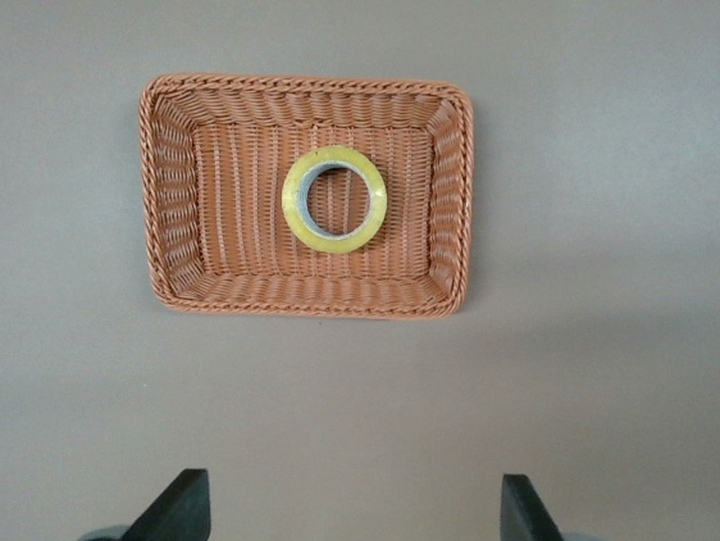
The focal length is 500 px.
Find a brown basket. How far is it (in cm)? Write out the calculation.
Position in the image: (223, 137)
Endpoints: (143, 190), (468, 201)
Apparent size = √((468 - 143)² + (201 - 190)²) = 325 px
Actual size ≈ 34.2 cm
Distance from the camera = focal length × actual size / apparent size = 500 × 34.2 / 325 = 52.6 cm
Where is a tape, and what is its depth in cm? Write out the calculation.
Position in the image: (335, 157)
Endpoints: (334, 145), (334, 253)
Apparent size = 253 - 145 = 108 px
Actual size ≈ 11.6 cm
Distance from the camera = focal length × actual size / apparent size = 500 × 11.6 / 108 = 53.7 cm
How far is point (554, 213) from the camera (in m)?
0.587
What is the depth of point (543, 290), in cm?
60.3
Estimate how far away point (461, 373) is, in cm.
62.2
